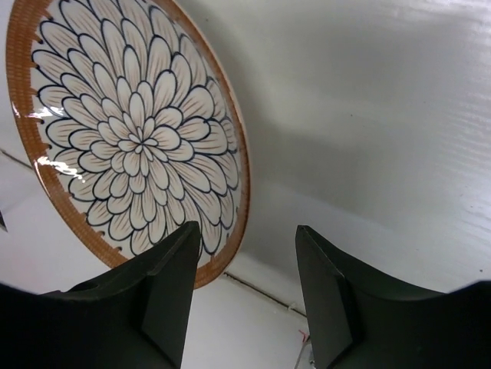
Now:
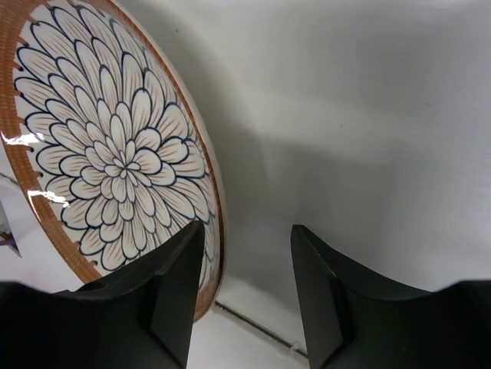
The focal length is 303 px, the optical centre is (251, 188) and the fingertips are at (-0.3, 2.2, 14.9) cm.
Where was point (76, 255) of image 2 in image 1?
[83, 226]
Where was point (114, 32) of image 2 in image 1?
[150, 16]
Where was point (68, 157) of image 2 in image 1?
[79, 131]
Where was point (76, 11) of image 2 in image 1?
out of view
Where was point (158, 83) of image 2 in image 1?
[187, 66]
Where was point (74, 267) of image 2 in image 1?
[82, 237]
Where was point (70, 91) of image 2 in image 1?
[89, 67]
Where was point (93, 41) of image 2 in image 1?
[123, 21]
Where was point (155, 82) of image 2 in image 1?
[184, 65]
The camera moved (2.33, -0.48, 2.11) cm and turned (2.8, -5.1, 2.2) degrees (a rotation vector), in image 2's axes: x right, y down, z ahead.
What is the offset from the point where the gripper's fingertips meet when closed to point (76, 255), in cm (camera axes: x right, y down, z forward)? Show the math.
Same point in image 1: (83, 226)
Lens distortion: small
With the camera's turn undone = (83, 226) rotated by (-2.8, 5.1, -2.2) degrees = (117, 245)
Shift in x = 117 - 76 = 41 px
Pixels from centre = 117 - 251 = -134 px
Depth = (focal length * move right - pixels from centre * move ahead) / shift = (303 * 2.33 - (-134) * 2.11) / 41 = (705.99 - (-282.74)) / 41 = 988.73 / 41 = 24.1 cm
Right of the camera ≈ -14.1 cm
Down from the camera ≈ 5.4 cm
Offset = (right, down, depth) - fingertips = (-14.1, 5.4, 24.1) - (-0.3, 2.2, 14.9) = (-13.8, 3.2, 9.2) cm
Between the fingers? no
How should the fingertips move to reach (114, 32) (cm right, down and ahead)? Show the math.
Same point in image 1: (150, 16)
Lens distortion: small
With the camera's turn undone = (150, 16) rotated by (-2.8, 5.1, -2.2) degrees = (175, 42)
Shift in x = 175 - 114 = 61 px
Pixels from centre = 175 - 251 = -76 px
Depth = (focal length * move right - pixels from centre * move ahead) / shift = (303 * 2.33 - (-76) * 2.11) / 61 = (705.99 - (-160.36)) / 61 = 866.35 / 61 = 14.2 cm
Right of the camera = (x - centre x) * depth / focal length = (114 - 251) * 14.2 / 303 = -6.4 cm
Down from the camera = (y - centre y) * depth / focal length = (32 - 188) * 14.2 / 303 = -7.3 cm
Offset = (right, down, depth) - fingertips = (-6.4, -7.3, 14.2) - (-0.3, 2.2, 14.9) = (-6.1, -9.5, -0.7) cm
Between the fingers? no
